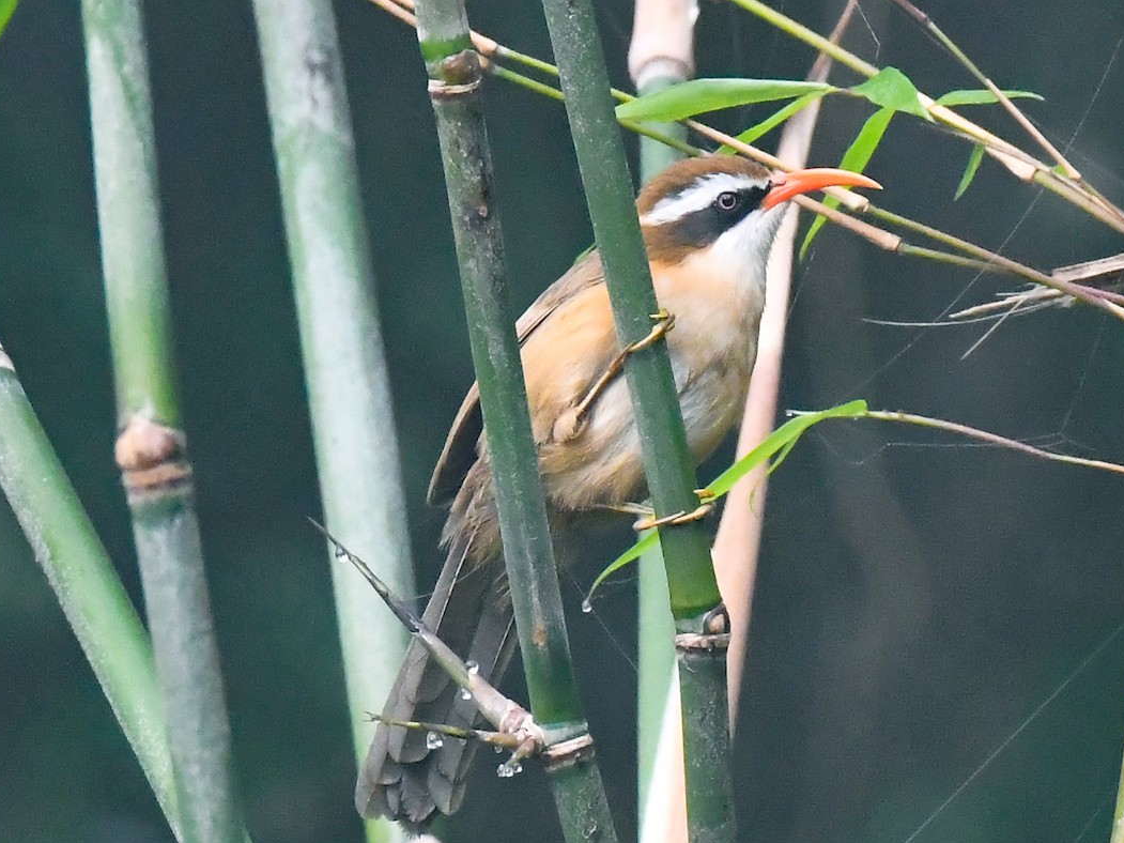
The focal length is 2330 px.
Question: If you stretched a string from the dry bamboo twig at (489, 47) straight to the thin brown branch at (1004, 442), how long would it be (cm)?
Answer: About 16.2 cm

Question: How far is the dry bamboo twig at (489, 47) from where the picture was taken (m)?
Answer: About 0.530 m

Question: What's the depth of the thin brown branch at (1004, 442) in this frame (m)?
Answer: About 0.579 m

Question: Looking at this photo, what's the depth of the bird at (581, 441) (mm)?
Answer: About 656 mm

